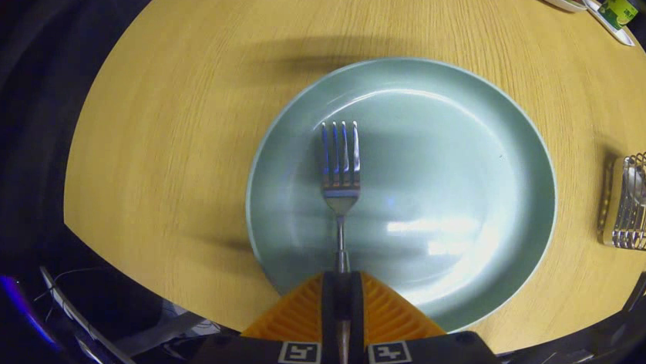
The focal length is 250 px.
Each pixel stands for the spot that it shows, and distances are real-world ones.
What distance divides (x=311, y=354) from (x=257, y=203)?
11.7 cm

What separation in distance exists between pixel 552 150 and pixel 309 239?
215 mm

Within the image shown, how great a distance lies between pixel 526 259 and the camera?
0.126 meters

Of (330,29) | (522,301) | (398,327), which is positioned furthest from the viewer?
(330,29)

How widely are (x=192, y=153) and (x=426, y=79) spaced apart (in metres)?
0.208

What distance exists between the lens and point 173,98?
22.5 centimetres

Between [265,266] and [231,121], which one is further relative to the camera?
[231,121]

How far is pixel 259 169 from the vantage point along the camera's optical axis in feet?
0.533

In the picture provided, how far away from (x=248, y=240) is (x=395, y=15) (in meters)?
0.270

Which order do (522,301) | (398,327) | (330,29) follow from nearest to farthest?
(398,327), (522,301), (330,29)

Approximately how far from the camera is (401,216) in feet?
0.548

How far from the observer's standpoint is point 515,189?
0.146 metres

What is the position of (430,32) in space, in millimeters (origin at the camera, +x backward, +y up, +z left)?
(-178, 159, -95)

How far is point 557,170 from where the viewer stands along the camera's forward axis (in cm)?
14.2

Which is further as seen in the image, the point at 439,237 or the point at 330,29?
the point at 330,29

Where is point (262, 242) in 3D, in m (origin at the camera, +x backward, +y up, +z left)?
(-0.159, -0.045, 0.040)

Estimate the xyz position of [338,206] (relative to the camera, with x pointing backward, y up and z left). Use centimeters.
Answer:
(-16.6, -1.8, -1.0)

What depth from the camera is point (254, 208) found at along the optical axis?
16.1cm

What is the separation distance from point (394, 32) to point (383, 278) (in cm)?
23.7

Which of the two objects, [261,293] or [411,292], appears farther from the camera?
[261,293]

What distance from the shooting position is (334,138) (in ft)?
0.564

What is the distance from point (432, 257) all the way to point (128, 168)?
0.323 m

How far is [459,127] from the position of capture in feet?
0.525
